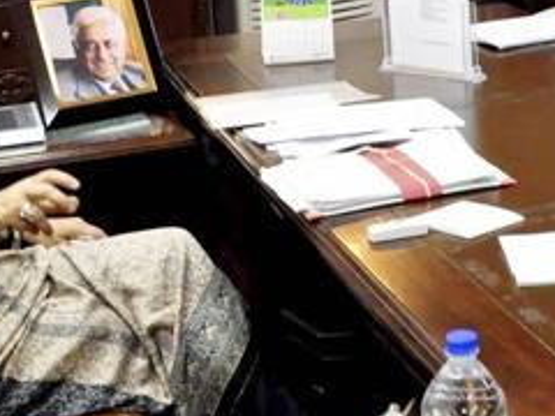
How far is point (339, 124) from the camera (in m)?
2.75
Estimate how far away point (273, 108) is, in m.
2.98
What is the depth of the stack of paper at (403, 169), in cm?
241.6
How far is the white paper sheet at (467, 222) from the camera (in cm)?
221.5
